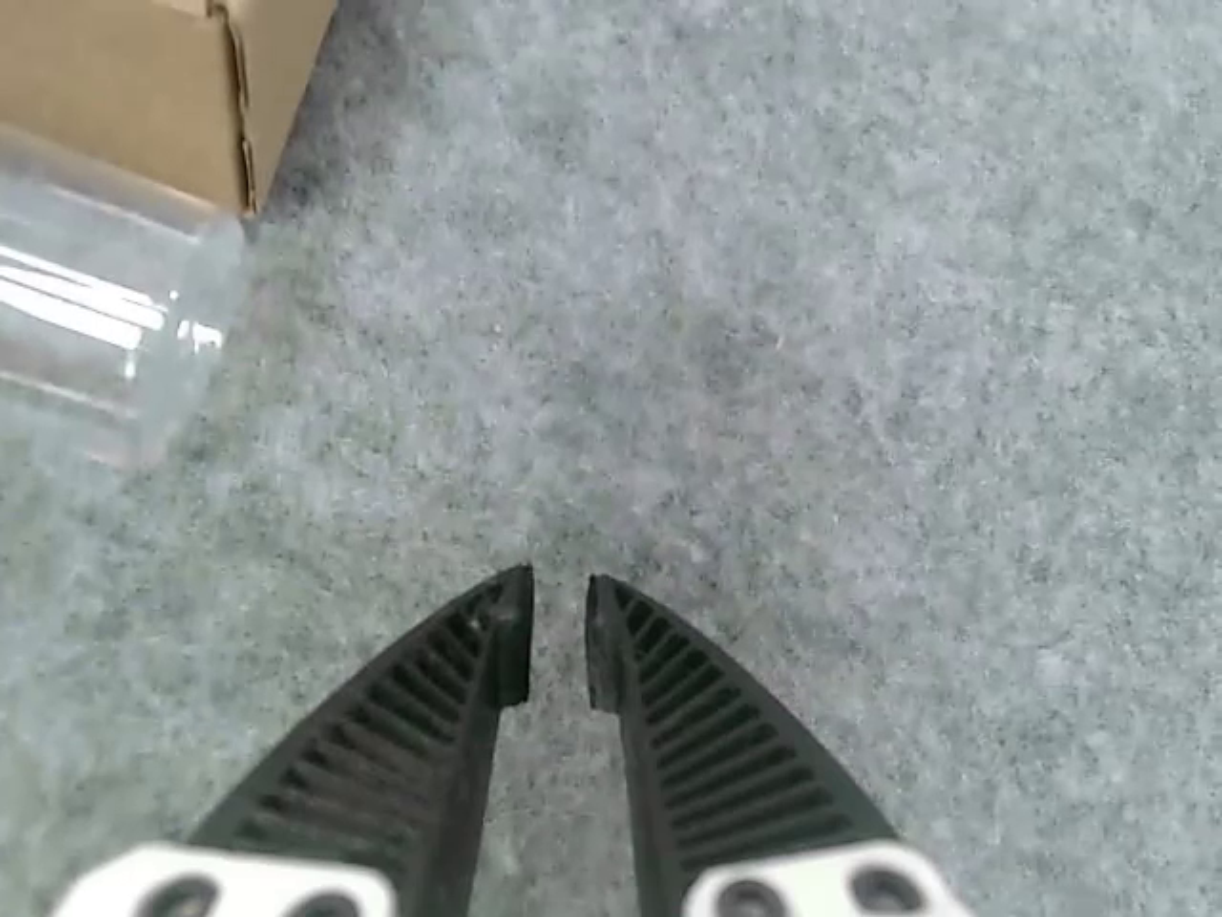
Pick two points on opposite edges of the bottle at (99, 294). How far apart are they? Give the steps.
Physical size ≈ 5.2 cm
Edges: (59, 448), (131, 177)
Size in pixels = sqrt((131 - 59)^2 + (448 - 177)^2) = 280 px
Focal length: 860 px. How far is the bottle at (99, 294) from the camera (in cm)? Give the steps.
Distance from the camera = focal length * physical size / size in pixels = 860 * 5.2 / 280 = 16.0 cm
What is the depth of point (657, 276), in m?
0.191
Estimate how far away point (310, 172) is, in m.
0.171
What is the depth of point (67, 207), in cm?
15.3
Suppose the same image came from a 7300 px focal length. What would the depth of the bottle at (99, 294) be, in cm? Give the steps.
Distance from the camera = focal length * physical size / size in pixels = 7300 * 5.2 / 280 = 135.6 cm
